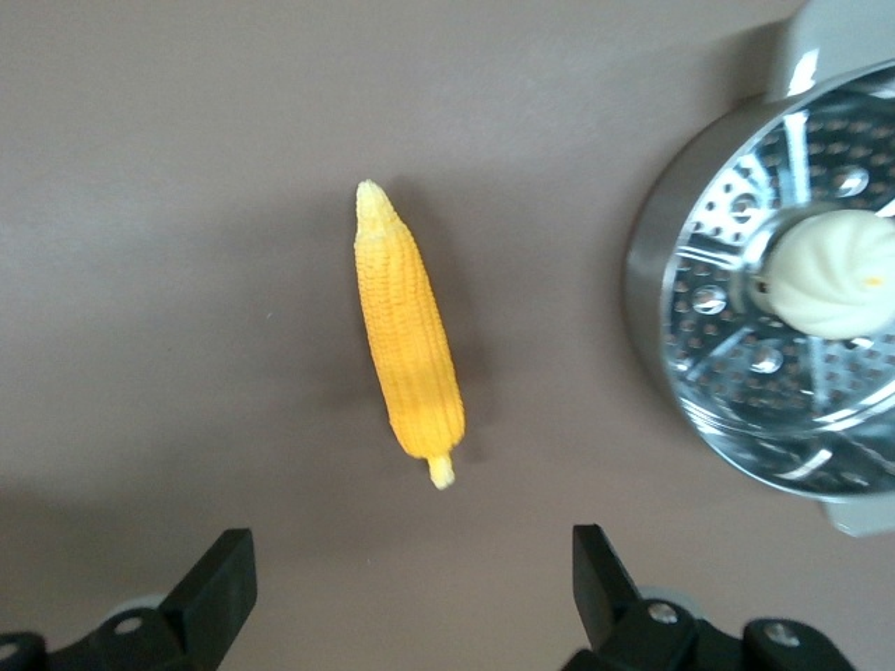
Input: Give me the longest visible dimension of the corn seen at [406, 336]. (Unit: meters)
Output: About 0.210 meters
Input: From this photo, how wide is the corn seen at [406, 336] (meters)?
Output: About 0.048 meters
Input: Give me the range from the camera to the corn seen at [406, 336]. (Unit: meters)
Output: About 0.339 meters
